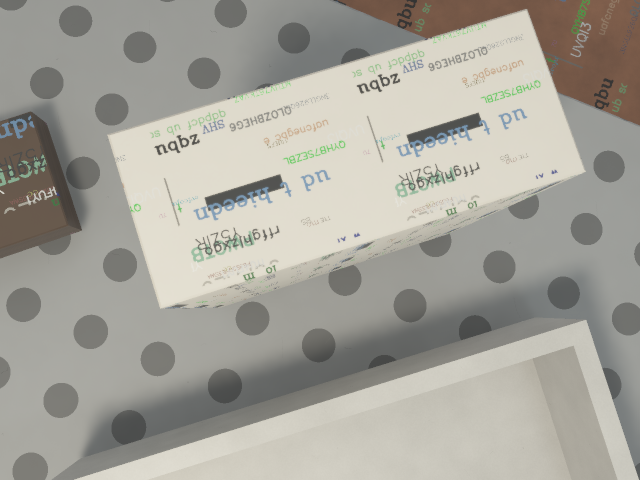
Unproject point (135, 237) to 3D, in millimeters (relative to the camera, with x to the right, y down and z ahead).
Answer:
(-118, -2, 429)

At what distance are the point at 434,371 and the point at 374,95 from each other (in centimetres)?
17.6

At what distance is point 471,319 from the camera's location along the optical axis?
1.424 ft

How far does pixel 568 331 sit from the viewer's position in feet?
1.182

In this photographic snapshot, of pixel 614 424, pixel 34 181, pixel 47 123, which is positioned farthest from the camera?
pixel 47 123

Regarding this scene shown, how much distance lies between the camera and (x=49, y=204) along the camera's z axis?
0.400 meters

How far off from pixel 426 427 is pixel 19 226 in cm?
27.6

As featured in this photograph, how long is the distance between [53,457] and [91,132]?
0.205 m

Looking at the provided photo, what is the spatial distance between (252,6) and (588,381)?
31.1 cm

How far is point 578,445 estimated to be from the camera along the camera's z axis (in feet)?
1.296

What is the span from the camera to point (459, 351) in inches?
15.15

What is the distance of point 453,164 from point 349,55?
0.238m

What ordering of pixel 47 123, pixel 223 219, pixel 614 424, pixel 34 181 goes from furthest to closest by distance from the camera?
pixel 47 123 > pixel 34 181 > pixel 614 424 > pixel 223 219

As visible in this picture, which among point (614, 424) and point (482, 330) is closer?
point (614, 424)

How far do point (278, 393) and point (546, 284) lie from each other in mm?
187

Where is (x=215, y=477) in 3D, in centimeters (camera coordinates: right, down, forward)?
(-6.4, 14.6, 41.4)

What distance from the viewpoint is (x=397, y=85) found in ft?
0.766

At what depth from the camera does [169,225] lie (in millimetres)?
225

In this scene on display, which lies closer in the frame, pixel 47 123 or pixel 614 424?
pixel 614 424

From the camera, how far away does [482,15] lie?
1.233m

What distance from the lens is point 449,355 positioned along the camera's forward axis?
381mm

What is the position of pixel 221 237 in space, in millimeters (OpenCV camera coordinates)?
(-33, -1, 225)
